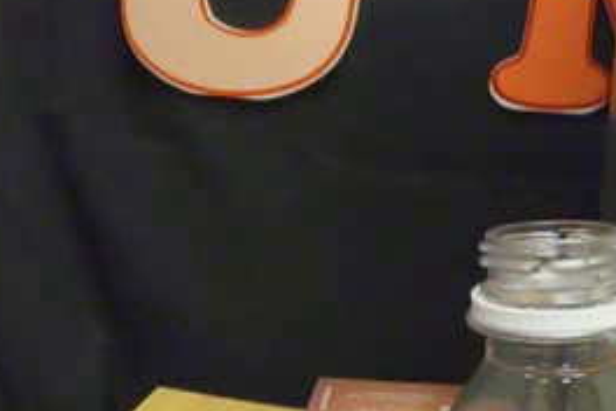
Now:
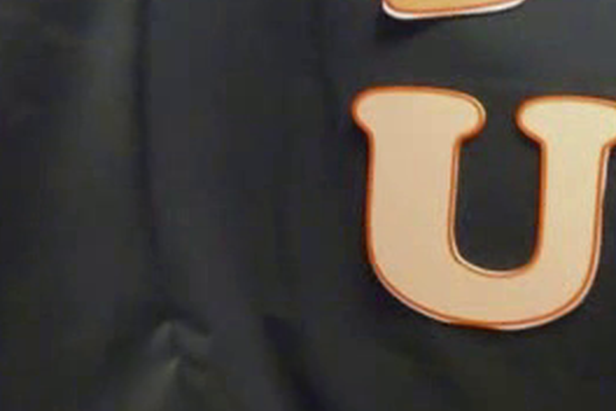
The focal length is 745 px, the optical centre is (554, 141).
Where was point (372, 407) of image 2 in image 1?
[130, 208]
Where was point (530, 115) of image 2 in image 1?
out of view
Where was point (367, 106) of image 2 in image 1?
out of view
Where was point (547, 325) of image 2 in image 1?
[302, 93]
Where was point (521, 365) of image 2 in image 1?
[284, 149]
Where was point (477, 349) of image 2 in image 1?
[233, 128]
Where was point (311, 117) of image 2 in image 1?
out of view
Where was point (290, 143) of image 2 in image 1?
out of view
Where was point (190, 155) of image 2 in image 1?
out of view
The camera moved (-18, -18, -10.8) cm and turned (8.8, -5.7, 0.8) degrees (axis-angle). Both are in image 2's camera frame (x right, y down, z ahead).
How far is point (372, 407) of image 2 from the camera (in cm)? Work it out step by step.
In image 1: (130, 208)
Lens distortion: too large to triangulate
Depth by eye ≈ 90.8 cm
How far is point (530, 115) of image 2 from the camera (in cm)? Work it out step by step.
In image 1: out of view, so can't triangulate
Depth by eye ≈ 88.2 cm
